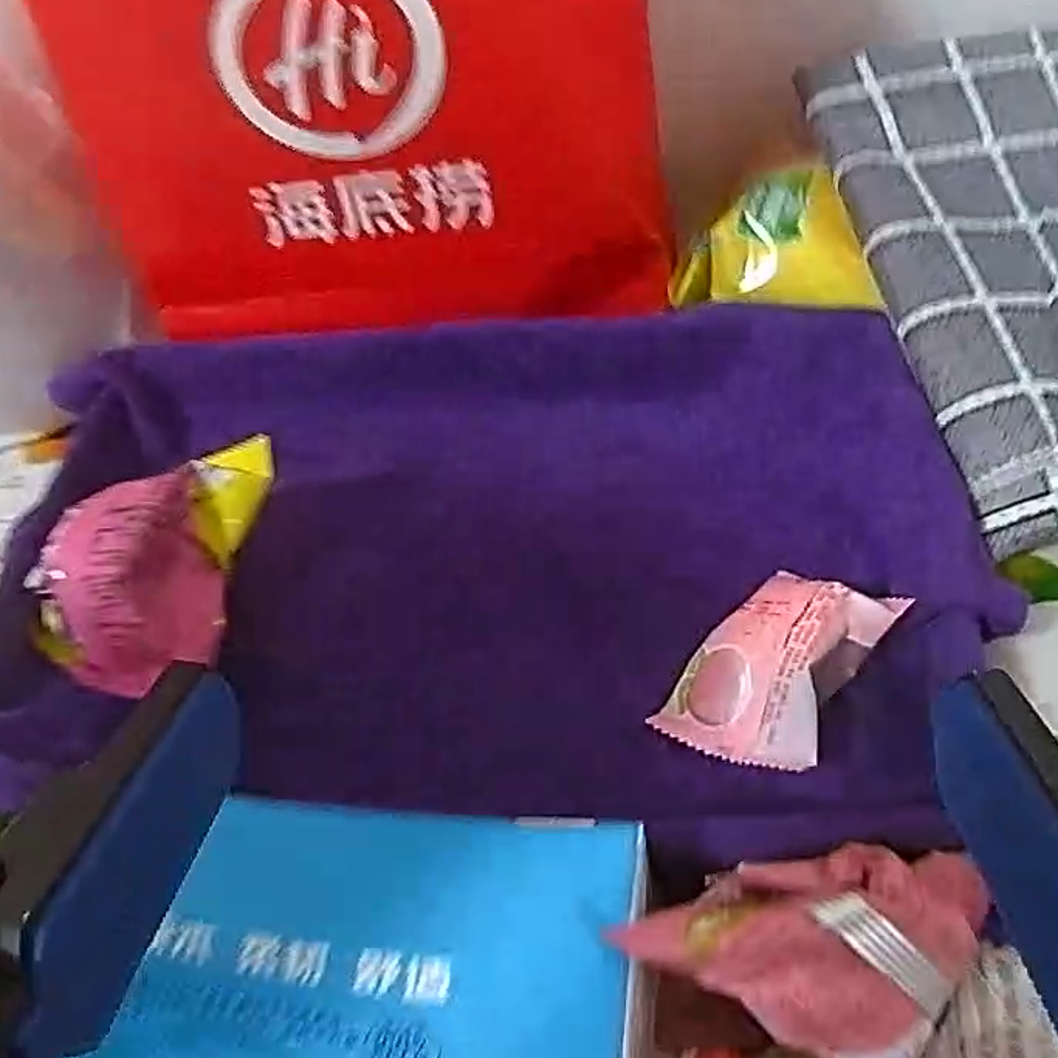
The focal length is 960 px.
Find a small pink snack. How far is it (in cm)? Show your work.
Position in the image: (753, 687)
Edge pixels: (722, 757), (828, 581)
Apparent span = √((828 − 722)² + (757 − 581)²) = 205 px
Physical span ≈ 6.0 cm
Depth = focal length × physical span ÷ apparent span = 960 × 6.0 ÷ 205 = 28.1 cm
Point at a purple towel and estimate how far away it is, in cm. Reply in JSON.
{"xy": [504, 533], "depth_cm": 33.9}
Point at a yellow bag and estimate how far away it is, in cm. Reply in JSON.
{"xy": [787, 247], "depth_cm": 37.3}
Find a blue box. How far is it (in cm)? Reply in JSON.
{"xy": [400, 993], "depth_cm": 17.2}
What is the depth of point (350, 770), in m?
0.273
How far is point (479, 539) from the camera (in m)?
0.337
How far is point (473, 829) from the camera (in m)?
0.203
